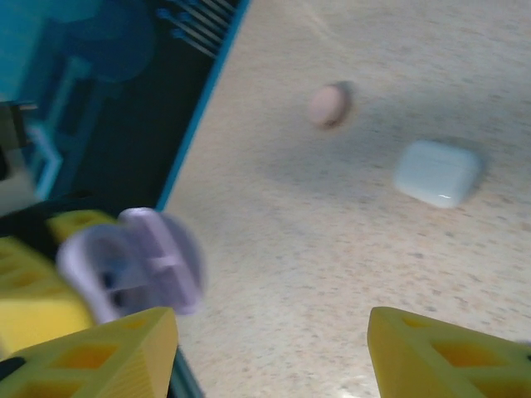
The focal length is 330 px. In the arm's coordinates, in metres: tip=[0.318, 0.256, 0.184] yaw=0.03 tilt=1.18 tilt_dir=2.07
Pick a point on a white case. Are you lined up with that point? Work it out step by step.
White case: pixel (438, 172)
Where the gripper would land if lowered vertically: (484, 353)
Error right in the image ≈ 0.012 m (measured parallel to the ground, though from here the point appears left of the landing spot)
Error up in the image ≈ 0.115 m
Image right, in the arm's axes = (cos(yaw), sin(yaw)) = (cos(0.03), sin(0.03)) = (1.000, 0.030)
Image up, in the arm's axes = (-sin(yaw), cos(yaw)) = (-0.030, 1.000)
Move = error right * image right + error up * image up = 0.012 * (1.000, 0.030) + 0.115 * (-0.030, 1.000) = (0.009, 0.115) m
Goal = tip + move = (0.318, 0.256) + (0.009, 0.115) = (0.327, 0.371) m
Length of the move = sqrt(0.009^2 + 0.115^2) = 0.115 m
Lined up (within 0.02 m)? 0.115 >= 0.02, so no
